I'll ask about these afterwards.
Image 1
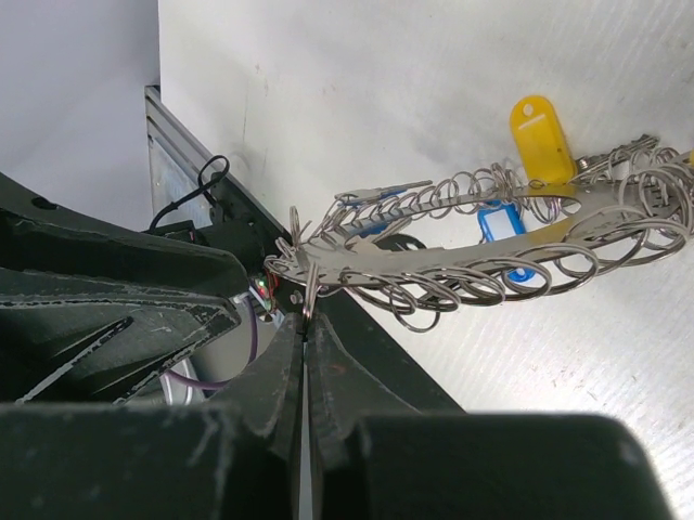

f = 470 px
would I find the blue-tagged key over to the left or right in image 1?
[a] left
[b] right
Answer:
b
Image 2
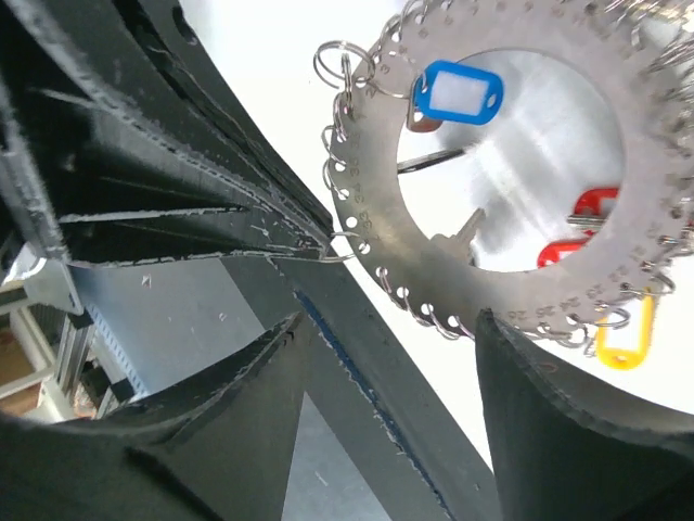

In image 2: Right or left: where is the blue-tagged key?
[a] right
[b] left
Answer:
a
